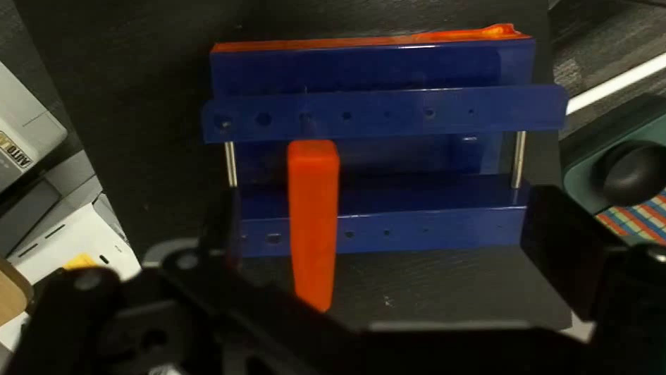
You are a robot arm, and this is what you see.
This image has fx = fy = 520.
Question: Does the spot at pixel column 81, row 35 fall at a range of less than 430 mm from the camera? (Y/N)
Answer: Y

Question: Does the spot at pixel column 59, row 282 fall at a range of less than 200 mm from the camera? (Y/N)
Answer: Y

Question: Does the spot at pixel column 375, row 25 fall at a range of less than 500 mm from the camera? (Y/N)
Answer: Y

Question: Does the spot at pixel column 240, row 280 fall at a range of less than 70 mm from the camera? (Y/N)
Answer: N

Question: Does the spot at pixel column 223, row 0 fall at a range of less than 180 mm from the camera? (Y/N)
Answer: N

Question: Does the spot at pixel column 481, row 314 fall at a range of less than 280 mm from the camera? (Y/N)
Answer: N

